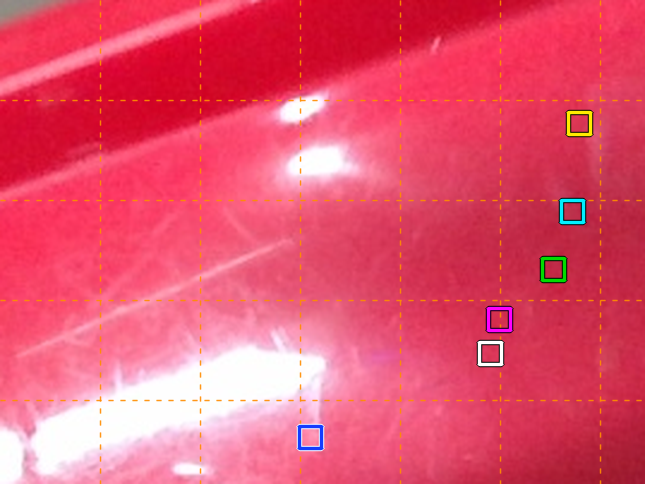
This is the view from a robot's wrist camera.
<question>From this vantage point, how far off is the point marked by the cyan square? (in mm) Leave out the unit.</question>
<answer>203</answer>
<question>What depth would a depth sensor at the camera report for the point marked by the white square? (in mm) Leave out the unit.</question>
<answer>201</answer>
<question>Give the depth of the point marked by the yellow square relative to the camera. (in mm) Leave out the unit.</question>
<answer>204</answer>
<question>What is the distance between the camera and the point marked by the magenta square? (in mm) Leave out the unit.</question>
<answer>202</answer>
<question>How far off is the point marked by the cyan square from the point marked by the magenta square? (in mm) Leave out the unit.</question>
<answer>27</answer>
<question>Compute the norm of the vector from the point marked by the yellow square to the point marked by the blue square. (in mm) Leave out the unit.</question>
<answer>88</answer>
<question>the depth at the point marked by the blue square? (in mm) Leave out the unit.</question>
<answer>203</answer>
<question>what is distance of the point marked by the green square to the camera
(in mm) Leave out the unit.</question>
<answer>202</answer>
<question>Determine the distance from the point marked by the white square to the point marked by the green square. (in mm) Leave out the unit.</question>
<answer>22</answer>
